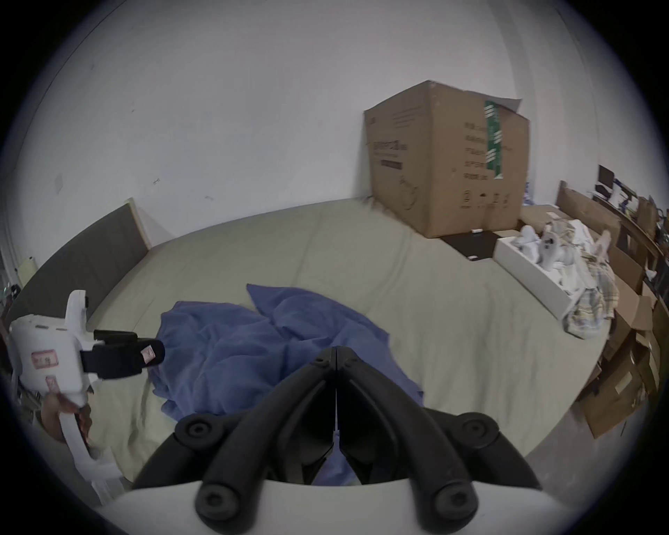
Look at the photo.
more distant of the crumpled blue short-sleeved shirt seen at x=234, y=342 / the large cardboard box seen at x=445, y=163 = The large cardboard box.
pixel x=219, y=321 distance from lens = 347 millimetres.
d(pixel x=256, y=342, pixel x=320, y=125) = 1034 millimetres.
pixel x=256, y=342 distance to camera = 262 millimetres.
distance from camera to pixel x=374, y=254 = 530 millimetres.
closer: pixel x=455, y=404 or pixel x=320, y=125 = Pixel x=455, y=404.
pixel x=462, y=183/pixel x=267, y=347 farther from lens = Pixel x=462, y=183.
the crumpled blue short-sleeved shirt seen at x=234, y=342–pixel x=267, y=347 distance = 56 millimetres.
